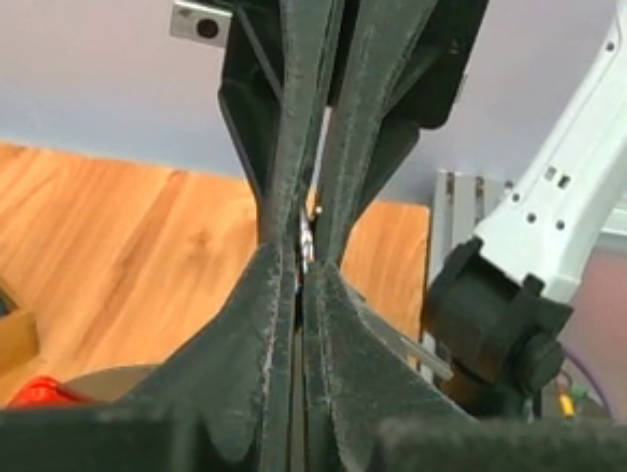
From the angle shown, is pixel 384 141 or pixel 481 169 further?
pixel 481 169

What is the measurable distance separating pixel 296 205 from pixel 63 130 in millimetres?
816

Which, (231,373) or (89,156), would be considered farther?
(89,156)

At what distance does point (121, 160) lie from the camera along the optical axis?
0.86 m

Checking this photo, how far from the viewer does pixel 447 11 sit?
0.650 ft

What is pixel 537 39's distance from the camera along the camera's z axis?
77.8cm

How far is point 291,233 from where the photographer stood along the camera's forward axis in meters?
0.15

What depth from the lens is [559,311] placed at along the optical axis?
52.9cm

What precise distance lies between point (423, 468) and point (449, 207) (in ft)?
2.66

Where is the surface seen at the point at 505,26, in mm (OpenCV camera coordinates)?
(179, -196, 775)

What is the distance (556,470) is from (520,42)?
2.606ft

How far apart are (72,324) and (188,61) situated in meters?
0.30

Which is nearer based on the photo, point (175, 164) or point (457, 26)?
point (457, 26)

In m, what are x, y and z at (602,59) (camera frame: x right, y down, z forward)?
(0.180, -0.110, 0.519)

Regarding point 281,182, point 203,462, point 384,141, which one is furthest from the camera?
point 384,141

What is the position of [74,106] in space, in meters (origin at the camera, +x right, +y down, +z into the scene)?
(-0.258, -0.140, 0.895)

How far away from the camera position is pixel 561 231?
1.693 feet

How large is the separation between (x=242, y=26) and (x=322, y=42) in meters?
0.05

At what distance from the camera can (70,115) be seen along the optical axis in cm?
90.3

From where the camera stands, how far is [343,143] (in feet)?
0.52

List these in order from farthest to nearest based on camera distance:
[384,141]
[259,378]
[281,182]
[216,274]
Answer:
[216,274] → [384,141] → [281,182] → [259,378]

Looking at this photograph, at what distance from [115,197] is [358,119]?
0.68 meters

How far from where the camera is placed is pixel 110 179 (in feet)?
2.71
